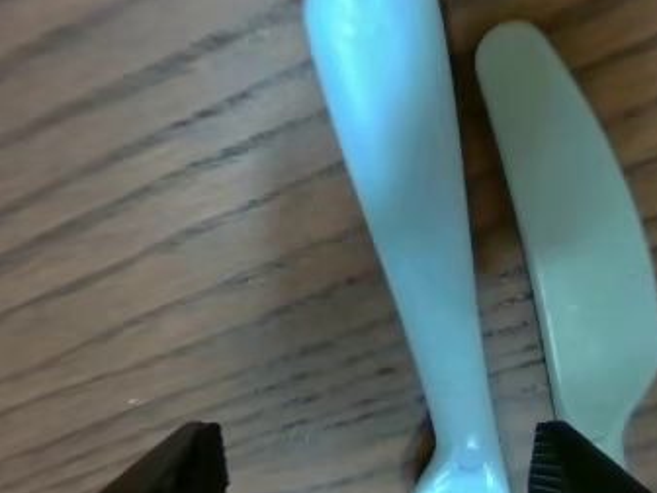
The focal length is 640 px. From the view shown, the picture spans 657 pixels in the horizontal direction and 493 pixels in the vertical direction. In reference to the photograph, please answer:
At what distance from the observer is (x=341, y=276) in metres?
0.123

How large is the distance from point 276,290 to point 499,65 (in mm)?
59

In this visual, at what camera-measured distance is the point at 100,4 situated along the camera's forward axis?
0.110 m

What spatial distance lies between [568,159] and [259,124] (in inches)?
2.15

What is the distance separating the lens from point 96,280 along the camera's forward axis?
0.129 meters

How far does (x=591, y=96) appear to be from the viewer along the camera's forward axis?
0.348 ft

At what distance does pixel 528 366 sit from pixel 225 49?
8.3 centimetres

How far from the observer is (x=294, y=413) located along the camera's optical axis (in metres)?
0.135

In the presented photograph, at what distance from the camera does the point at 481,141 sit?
110 millimetres

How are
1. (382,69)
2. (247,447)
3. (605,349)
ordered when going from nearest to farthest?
1. (382,69)
2. (605,349)
3. (247,447)

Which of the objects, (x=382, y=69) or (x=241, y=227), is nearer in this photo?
(x=382, y=69)

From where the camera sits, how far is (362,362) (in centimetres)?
12.9

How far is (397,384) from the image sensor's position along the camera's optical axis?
13.0 cm

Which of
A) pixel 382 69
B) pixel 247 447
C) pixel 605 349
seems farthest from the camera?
pixel 247 447

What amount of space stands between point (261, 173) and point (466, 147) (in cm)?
3.8

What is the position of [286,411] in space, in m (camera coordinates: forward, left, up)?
(0.135, 0.008, -0.034)

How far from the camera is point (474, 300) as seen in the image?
11.7 cm

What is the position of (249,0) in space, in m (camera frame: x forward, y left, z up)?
(0.107, 0.013, 0.042)

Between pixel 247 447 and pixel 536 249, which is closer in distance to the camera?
pixel 536 249

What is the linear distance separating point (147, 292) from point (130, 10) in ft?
0.174

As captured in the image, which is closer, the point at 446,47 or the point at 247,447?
the point at 446,47

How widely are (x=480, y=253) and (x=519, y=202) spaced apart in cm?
1.3

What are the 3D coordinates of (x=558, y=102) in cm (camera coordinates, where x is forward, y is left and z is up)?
(10.3, -3.9, 2.4)
